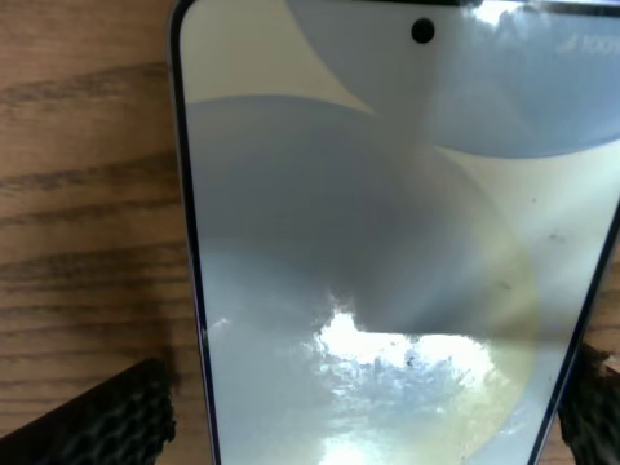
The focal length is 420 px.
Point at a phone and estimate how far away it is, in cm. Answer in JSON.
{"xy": [416, 134], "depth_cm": 6.5}
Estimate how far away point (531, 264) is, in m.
0.074
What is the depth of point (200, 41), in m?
0.061
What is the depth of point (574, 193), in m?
0.068
